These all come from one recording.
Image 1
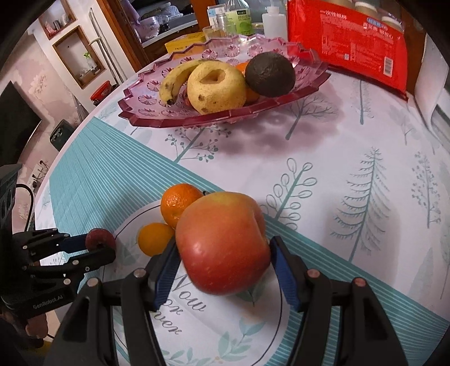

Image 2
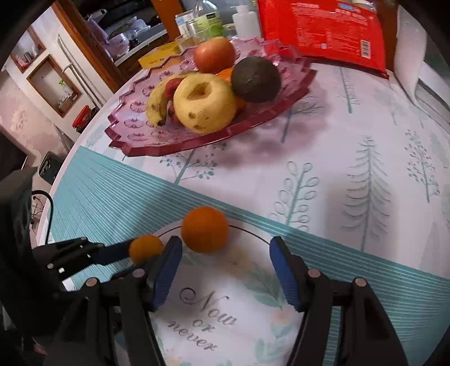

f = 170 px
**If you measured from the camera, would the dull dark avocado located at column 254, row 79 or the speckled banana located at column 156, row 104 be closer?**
dull dark avocado

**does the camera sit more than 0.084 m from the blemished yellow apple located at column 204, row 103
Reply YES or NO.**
YES

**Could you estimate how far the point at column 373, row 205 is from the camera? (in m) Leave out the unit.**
0.127

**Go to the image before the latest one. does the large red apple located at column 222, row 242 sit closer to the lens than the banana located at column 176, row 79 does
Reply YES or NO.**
YES

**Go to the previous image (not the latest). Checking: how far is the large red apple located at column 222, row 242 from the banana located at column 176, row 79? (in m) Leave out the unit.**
0.236

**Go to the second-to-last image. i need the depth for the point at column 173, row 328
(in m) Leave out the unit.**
0.116

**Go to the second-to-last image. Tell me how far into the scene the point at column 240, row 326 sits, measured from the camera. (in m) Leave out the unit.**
0.110

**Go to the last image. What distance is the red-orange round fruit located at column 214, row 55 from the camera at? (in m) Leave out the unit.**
0.188

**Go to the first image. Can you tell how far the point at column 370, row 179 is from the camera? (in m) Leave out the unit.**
0.137

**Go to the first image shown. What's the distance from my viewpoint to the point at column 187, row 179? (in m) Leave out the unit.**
0.179

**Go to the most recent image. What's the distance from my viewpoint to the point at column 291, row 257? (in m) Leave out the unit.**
0.089

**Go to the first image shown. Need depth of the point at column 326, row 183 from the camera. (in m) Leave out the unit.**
0.147

